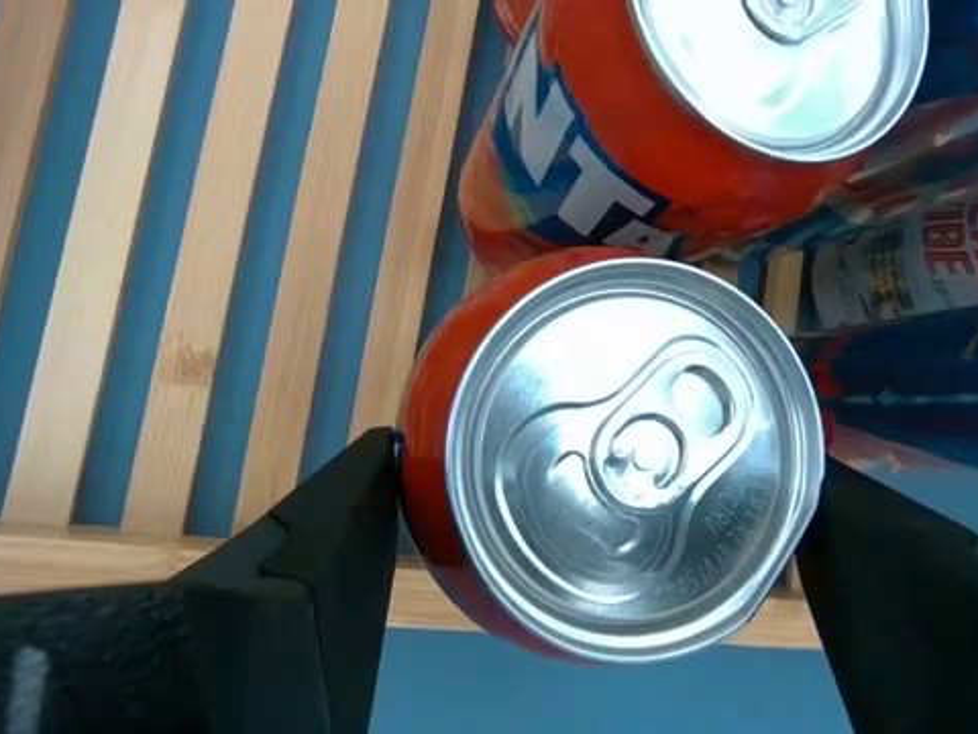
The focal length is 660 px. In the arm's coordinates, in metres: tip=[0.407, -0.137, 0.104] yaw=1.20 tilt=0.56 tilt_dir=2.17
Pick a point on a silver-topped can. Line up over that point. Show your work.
Silver-topped can: at (612, 429)
Spot straight below the gripper: (618, 479)
Gap right in the picture ~ -0.012 m
Gap up in the picture ~ 0.008 m
Picture right, in the arm's axes = (cos(yaw), sin(yaw)) = (cos(1.20), sin(1.20)) = (0.362, 0.932)
Picture up, in the arm's axes = (-sin(yaw), cos(yaw)) = (-0.932, 0.362)
Move = gap right * picture right + gap up * picture up = -0.012 * (0.362, 0.932) + 0.008 * (-0.932, 0.362) = (-0.012, -0.008) m
Target = tip + move = (0.407, -0.137) + (-0.012, -0.008) = (0.395, -0.145) m
Length of the move = sqrt((-0.012)**2 + (-0.008)**2) = 0.014 m
Lined up before moving (within 0.02 m)? 0.014 < 0.02, so yes
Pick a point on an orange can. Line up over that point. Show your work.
Orange can: at (685, 121)
Spot straight below the gripper: (618, 479)
Gap right in the picture ~ 0.003 m
Gap up in the picture ~ 0.054 m
Picture right, in the arm's axes = (cos(yaw), sin(yaw)) = (cos(1.20), sin(1.20)) = (0.362, 0.932)
Picture up, in the arm's axes = (-sin(yaw), cos(yaw)) = (-0.932, 0.362)
Move = gap right * picture right + gap up * picture up = 0.003 * (0.362, 0.932) + 0.054 * (-0.932, 0.362) = (-0.049, 0.022) m
Target = tip + move = (0.407, -0.137) + (-0.049, 0.022) = (0.358, -0.115) m
Length of the move = sqrt((-0.049)**2 + 0.022**2) = 0.054 m
Lined up before moving (within 0.02 m)? 0.054 >= 0.02, so no
